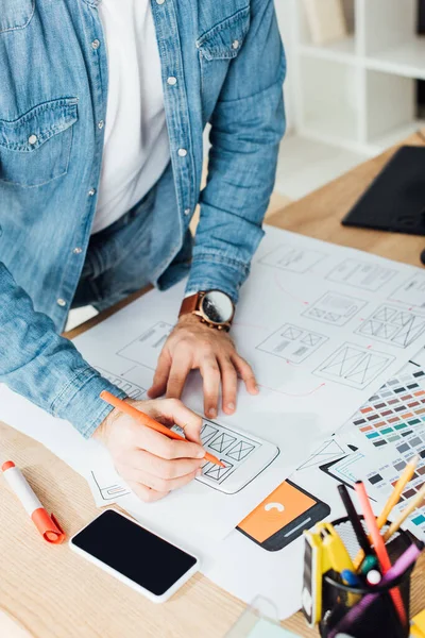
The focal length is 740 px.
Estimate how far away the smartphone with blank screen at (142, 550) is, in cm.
84.2
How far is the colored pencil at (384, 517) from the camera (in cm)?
69.9
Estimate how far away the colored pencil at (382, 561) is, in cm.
67.8
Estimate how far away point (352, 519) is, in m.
0.693
